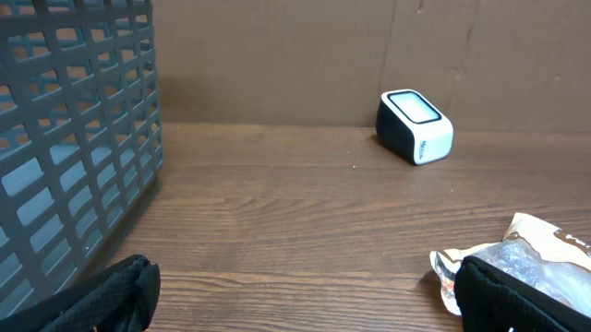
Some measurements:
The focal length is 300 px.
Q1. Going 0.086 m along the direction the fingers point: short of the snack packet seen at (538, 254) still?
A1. Yes.

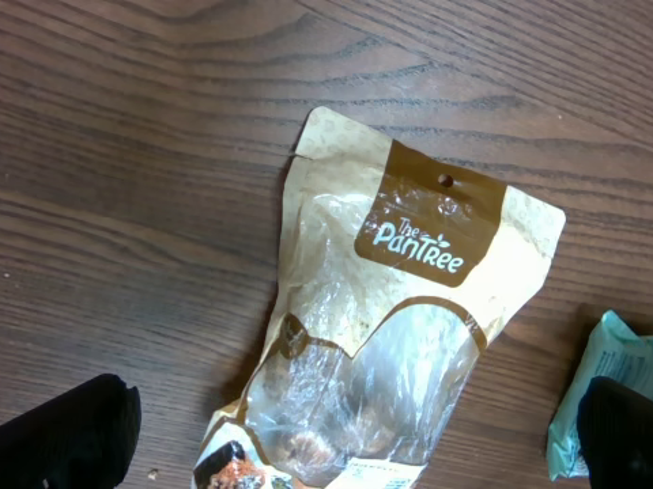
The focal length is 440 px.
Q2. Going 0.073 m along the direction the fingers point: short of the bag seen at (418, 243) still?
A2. Yes.

